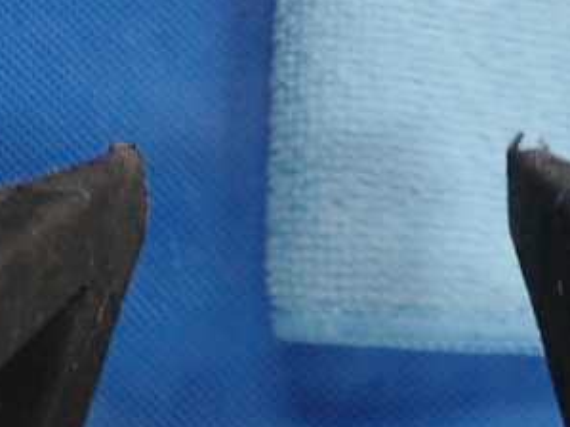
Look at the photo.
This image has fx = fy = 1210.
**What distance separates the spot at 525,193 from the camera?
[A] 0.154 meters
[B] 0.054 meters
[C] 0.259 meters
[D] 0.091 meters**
A

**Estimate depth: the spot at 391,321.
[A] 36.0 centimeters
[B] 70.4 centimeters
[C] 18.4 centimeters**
C

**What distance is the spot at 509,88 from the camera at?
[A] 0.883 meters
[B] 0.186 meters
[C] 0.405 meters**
B

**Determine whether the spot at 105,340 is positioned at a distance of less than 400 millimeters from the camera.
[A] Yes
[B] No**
A

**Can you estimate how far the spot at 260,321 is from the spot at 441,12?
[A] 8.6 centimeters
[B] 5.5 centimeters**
B

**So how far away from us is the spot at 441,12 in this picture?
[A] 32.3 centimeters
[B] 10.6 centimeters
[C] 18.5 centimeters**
C

